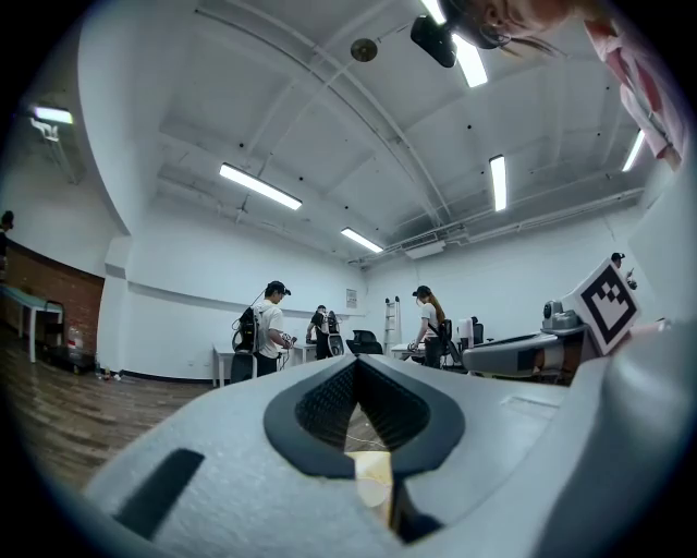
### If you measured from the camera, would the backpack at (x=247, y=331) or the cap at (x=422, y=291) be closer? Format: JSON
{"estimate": "backpack"}

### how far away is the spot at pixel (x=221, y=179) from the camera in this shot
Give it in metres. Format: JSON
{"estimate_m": 2.15}

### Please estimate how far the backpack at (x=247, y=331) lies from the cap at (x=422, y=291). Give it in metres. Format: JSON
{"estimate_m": 2.26}

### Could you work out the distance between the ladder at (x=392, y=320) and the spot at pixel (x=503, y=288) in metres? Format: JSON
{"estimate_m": 2.89}

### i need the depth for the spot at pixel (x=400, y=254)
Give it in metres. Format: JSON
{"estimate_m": 4.79}

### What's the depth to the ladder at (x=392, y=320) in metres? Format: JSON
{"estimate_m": 4.43}

